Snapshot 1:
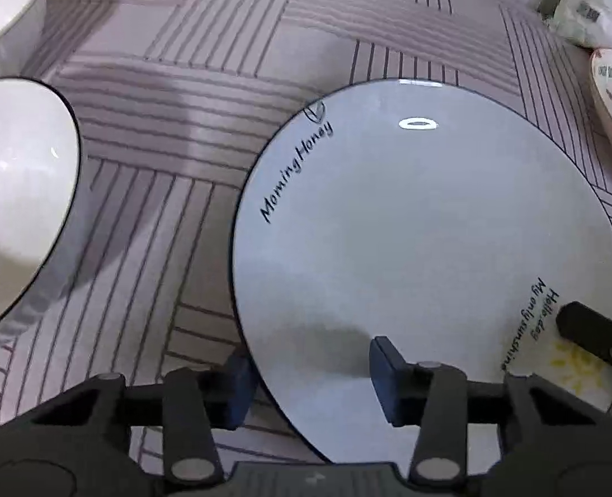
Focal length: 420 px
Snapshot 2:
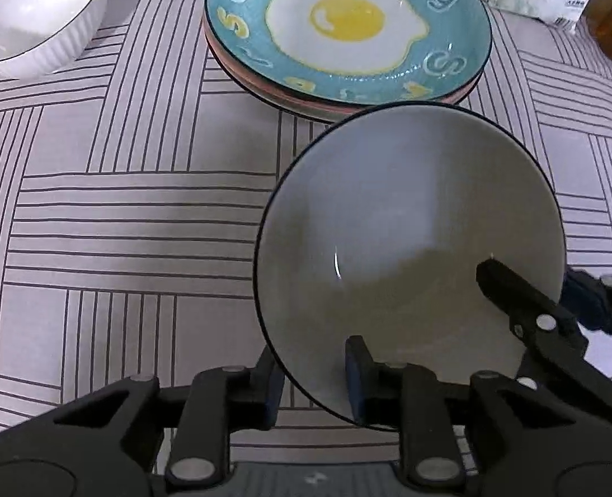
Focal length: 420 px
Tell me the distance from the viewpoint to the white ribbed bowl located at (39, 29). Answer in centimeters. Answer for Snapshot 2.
26.7 centimetres.

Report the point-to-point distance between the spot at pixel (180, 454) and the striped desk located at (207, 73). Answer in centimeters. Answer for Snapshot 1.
23.2 centimetres.

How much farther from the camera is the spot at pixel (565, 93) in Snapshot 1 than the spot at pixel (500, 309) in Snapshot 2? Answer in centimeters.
14.3 centimetres.

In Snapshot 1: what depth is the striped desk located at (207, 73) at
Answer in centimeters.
24.1 centimetres.

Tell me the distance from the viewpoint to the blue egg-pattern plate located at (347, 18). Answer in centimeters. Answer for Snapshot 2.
26.6 centimetres.

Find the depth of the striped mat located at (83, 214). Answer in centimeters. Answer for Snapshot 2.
23.5 centimetres.

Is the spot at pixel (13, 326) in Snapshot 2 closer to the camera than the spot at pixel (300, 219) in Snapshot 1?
No.

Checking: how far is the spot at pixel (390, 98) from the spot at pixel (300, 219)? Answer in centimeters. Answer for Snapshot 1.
7.8 centimetres.

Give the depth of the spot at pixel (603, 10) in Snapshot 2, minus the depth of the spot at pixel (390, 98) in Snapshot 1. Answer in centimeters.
12.9 centimetres.

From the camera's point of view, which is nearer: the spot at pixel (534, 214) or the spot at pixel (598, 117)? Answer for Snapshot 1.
The spot at pixel (534, 214).

